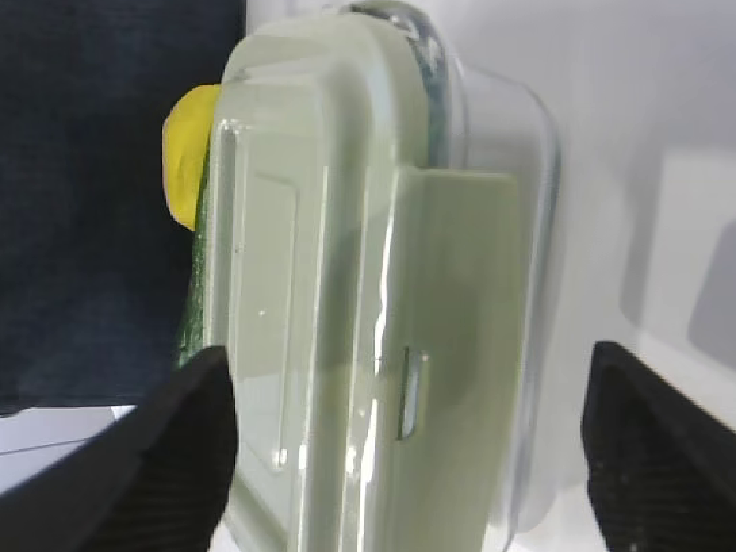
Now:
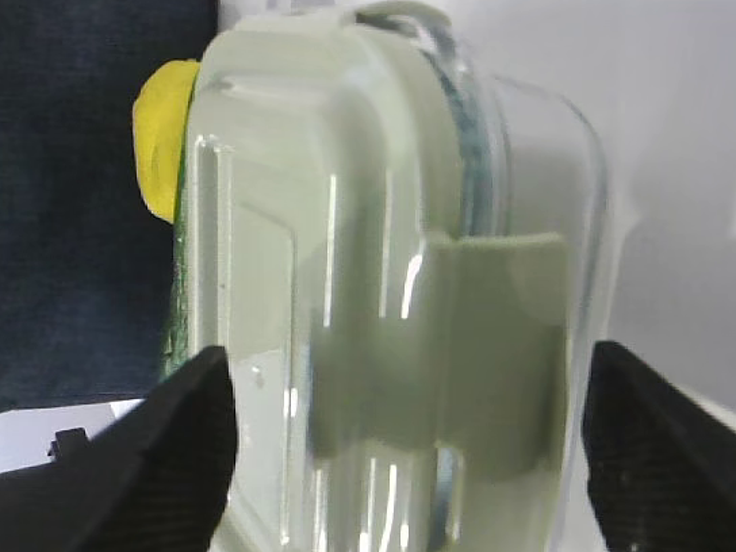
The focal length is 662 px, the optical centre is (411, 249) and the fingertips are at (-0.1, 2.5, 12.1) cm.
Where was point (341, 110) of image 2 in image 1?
[336, 77]
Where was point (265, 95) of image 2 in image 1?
[277, 77]
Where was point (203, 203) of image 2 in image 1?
[223, 178]
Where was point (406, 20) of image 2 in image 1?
[394, 14]
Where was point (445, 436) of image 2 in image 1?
[414, 341]
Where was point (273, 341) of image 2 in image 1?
[278, 287]
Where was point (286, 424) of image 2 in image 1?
[285, 355]
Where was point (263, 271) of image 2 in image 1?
[271, 228]
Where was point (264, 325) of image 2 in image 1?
[270, 275]
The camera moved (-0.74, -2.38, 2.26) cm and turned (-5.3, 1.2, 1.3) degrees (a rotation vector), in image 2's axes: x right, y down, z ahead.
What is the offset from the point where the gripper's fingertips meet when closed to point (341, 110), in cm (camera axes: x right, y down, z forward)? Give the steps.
Match in image 1: (336, 77)
Lens distortion: small
With the camera's turn undone = (336, 77) rotated by (5.3, -1.2, -1.3) degrees = (315, 11)
Shift in y = 11 - 110 = -99 px
Pixels from centre = 11 - 249 = -238 px
Depth = (focal length * move down - pixels from centre * move ahead) / shift = (662 * (-2.38) - (-238) * 2.26) / (-99) = (-1575.56 - (-537.88)) / (-99) = -1037.68 / (-99) = 10.5 cm
Right of the camera = (x - centre x) * depth / focal length = (341 - 411) * 10.5 / 662 = -1.1 cm
Down from the camera = (y - centre y) * depth / focal length = (110 - 249) * 10.5 / 662 = -2.2 cm
From the fingertips = (right, down, depth) - fingertips = (-1.1, -2.2, 10.5) - (-0.1, 2.5, 12.1) = (-1.0, -4.7, -1.6) cm
Between the fingers? no
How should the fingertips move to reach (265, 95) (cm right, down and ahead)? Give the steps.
Match in image 1: (277, 77)
Lens distortion: small
With the camera's turn undone = (277, 77) rotated by (5.3, -1.2, -1.3) degrees = (254, 12)
Shift in y = 12 - 95 = -83 px
Pixels from centre = 12 - 249 = -237 px
Depth = (focal length * move down - pixels from centre * move ahead) / shift = (662 * (-2.38) - (-237) * 2.26) / (-83) = (-1575.56 - (-535.62)) / (-83) = -1039.94 / (-83) = 12.5 cm
Right of the camera = (x - centre x) * depth / focal length = (265 - 411) * 12.5 / 662 = -2.8 cm
Down from the camera = (y - centre y) * depth / focal length = (95 - 249) * 12.5 / 662 = -2.9 cm
From the fingertips = (right, down, depth) - fingertips = (-2.8, -2.9, 12.5) - (-0.1, 2.5, 12.1) = (-2.7, -5.4, 0.4) cm
Between the fingers? no
